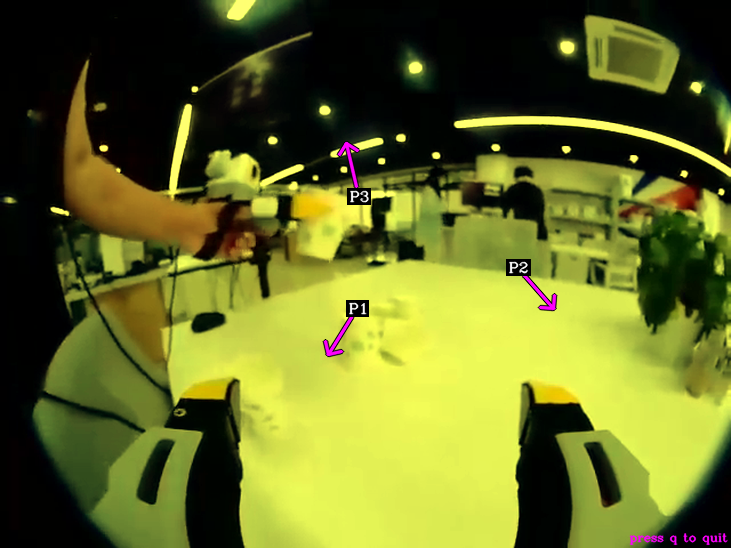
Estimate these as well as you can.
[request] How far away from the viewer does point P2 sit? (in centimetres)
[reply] 56.5cm
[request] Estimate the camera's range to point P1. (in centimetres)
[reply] 40.7cm
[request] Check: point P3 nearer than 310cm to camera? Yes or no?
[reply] no
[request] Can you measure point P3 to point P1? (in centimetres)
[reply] 512.6cm
